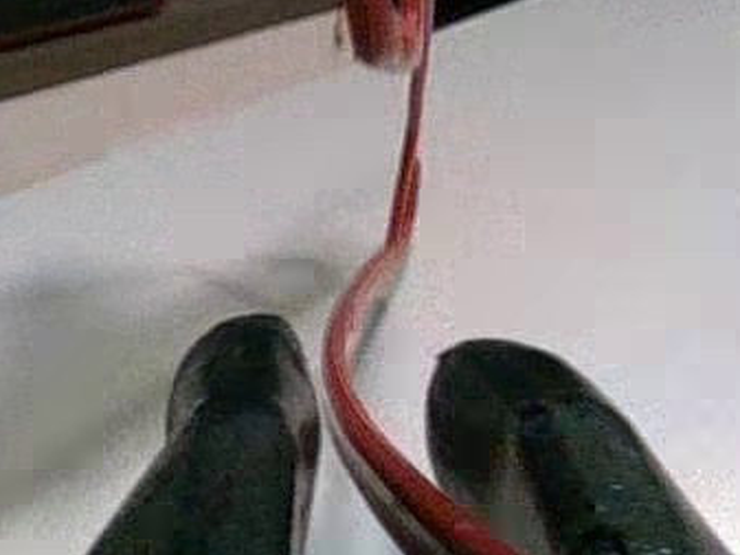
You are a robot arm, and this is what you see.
Q1. How far is pixel x=135, y=314 from pixel x=525, y=435 in cm?
A1. 23.1

Q2. Where along the depth axis is pixel x=135, y=314, counting from the camera in cm?
A2. 28.9

Q3. For this image, determine the depth of pixel x=582, y=542. Give it in cm.
A3. 6.5

